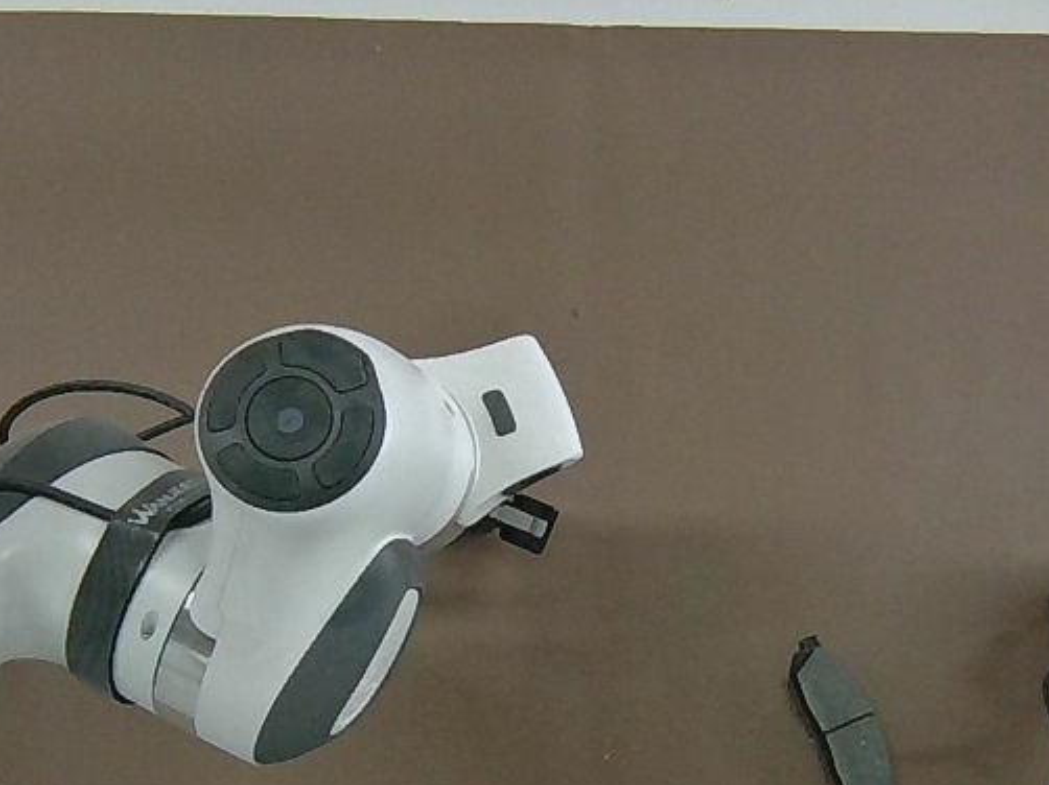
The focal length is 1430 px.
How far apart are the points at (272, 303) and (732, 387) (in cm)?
29.3
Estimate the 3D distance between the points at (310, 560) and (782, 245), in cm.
48.4
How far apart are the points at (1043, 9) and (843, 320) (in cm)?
25.5
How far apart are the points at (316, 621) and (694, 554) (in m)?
0.371
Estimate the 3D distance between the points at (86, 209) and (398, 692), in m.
0.365
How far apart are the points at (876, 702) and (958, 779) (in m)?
0.068
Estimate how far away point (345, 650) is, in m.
0.568
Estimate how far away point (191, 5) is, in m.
0.929
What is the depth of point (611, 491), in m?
0.887
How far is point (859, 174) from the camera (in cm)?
92.3
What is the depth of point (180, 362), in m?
0.895
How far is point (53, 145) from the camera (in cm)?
91.6
